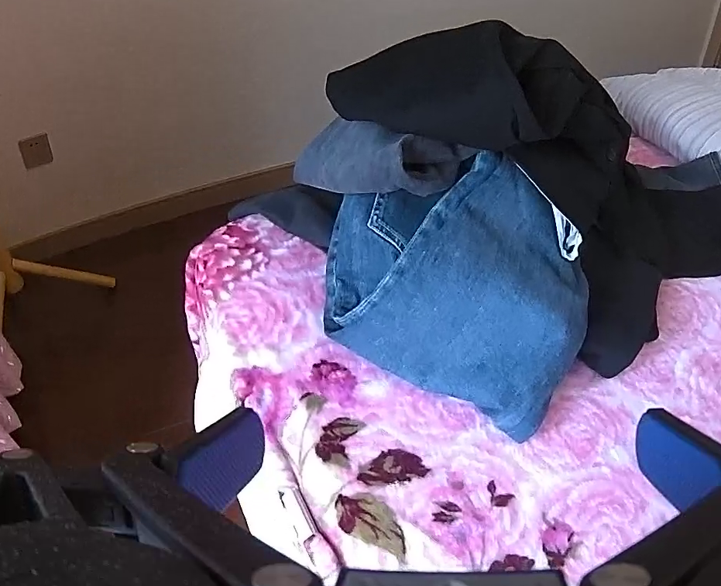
<question>Please verify whether the lens is less than 430 mm from pixel (701,410). Write 1 for yes and 0 for no.</question>
<answer>0</answer>
<question>Estimate the camera's range to pixel (442,111). Roughly is fine.</question>
<answer>511 mm</answer>
<question>Depth reading at pixel (113,551)? Roughly is fine.</question>
<answer>71 mm</answer>
<question>what is distance between pixel (701,410) and pixel (163,134)
Roughly is fine.</question>
<answer>1569 mm</answer>
<question>Which one is farther, camera-wise: pixel (131,75) or pixel (665,394)?</question>
<answer>pixel (131,75)</answer>
